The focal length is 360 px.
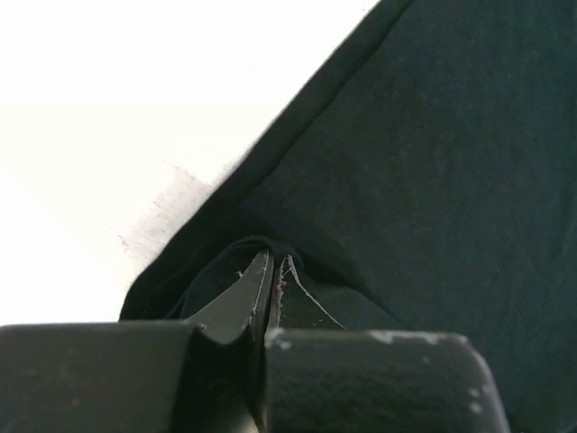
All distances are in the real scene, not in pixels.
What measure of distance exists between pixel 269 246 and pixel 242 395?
13.2 centimetres

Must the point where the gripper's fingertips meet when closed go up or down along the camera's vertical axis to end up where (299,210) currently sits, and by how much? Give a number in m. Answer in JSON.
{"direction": "up", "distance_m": 0.023}

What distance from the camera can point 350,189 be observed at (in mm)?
201

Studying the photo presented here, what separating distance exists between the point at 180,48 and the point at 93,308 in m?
0.131

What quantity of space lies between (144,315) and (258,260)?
0.306 ft

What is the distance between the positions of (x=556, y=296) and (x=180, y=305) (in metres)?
0.335

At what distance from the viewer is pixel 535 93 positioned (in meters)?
0.220

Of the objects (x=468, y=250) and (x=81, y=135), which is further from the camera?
(x=468, y=250)

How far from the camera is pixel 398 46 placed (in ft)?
0.581

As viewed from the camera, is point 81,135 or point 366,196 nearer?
point 81,135

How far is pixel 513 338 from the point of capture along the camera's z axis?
32.6 cm

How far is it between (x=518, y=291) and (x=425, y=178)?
6.51 inches

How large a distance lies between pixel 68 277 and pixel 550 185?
31.7cm

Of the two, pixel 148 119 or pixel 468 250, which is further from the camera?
pixel 468 250

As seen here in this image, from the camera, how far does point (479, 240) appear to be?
0.256 metres

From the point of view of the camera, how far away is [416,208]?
223mm

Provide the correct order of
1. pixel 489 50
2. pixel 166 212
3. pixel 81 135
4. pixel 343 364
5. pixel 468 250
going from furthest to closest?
pixel 468 250 > pixel 489 50 > pixel 166 212 > pixel 81 135 > pixel 343 364

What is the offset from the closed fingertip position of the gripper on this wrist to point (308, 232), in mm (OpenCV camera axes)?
(17, -11, 52)

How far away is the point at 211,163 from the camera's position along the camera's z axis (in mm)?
168

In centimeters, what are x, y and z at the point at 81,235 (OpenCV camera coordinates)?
(-9.4, 0.7, 16.1)

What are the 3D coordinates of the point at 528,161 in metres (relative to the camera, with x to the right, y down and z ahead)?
(0.167, -0.040, 0.242)

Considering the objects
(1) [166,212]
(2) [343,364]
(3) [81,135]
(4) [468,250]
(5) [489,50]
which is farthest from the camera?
(4) [468,250]

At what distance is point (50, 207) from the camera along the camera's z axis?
15.2 cm

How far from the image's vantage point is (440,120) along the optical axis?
0.203m

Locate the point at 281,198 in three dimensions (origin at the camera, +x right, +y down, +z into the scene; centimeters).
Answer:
(-0.3, -1.2, 18.6)

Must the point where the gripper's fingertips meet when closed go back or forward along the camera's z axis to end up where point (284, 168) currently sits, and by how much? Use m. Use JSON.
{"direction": "forward", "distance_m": 0.031}

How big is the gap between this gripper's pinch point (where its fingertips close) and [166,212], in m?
0.060
